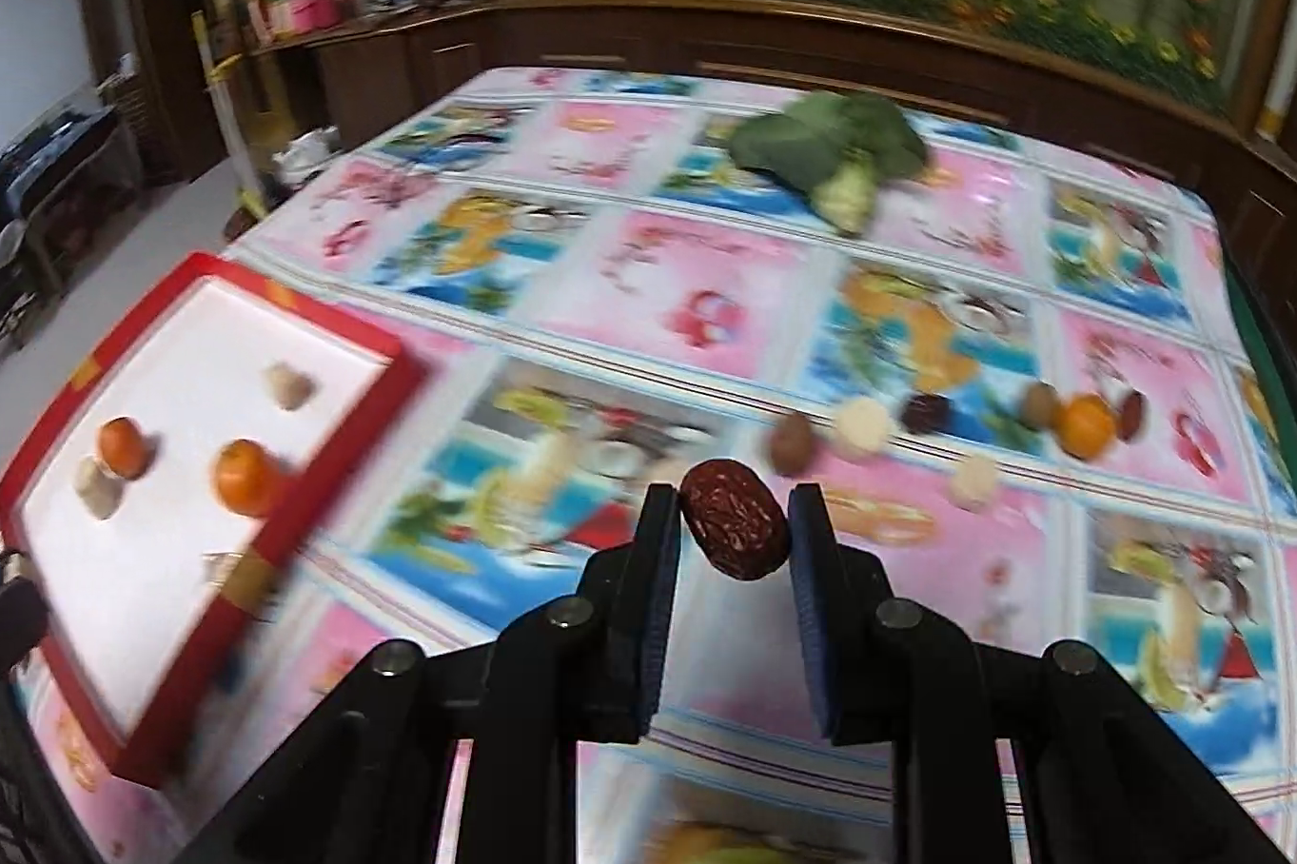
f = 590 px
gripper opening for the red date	1.8 cm
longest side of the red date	2.7 cm
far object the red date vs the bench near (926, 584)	The bench
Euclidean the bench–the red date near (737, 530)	12.6 cm
